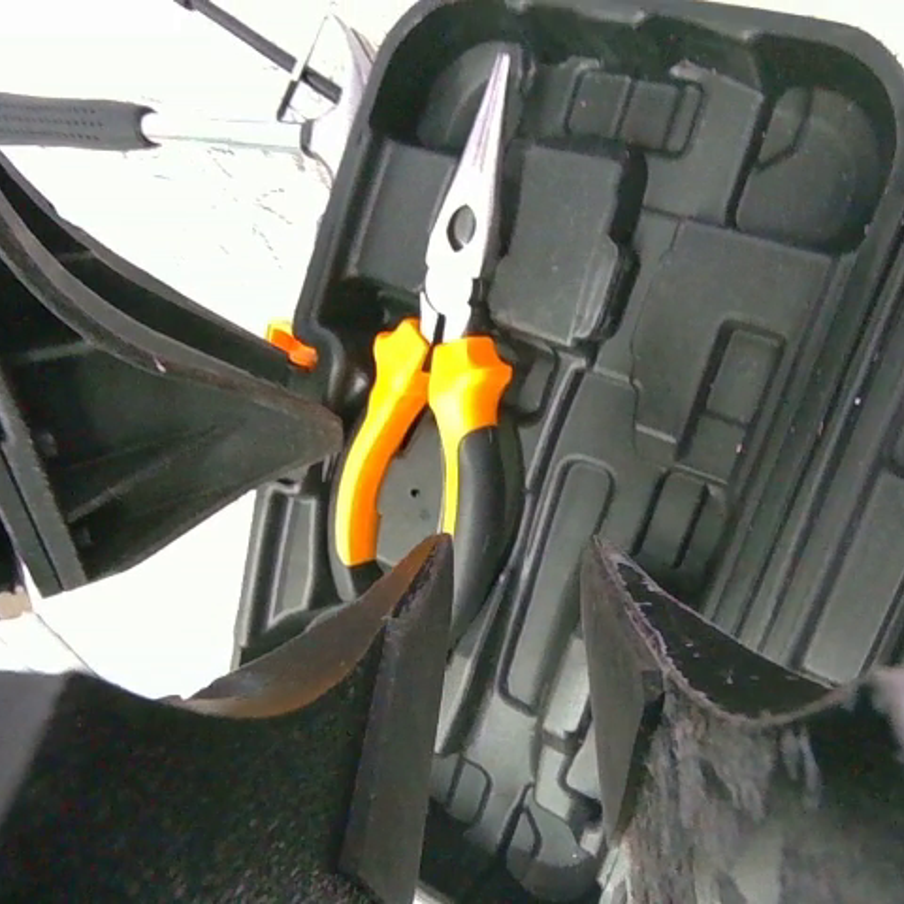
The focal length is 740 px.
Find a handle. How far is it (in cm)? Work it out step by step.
Location: (12, 117)
Edges: (59, 146), (63, 98)
Size in the image = sqrt((63 - 59)^2 + (146 - 98)^2) = 48 px
True size: about 1.8 cm
Distance from the camera = focal length * true size / size in the image = 740 * 1.8 / 48 = 27.8 cm
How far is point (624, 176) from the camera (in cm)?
18.4
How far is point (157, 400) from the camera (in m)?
0.169
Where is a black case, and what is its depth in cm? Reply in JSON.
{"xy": [810, 385], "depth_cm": 17.3}
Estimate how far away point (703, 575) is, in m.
0.193
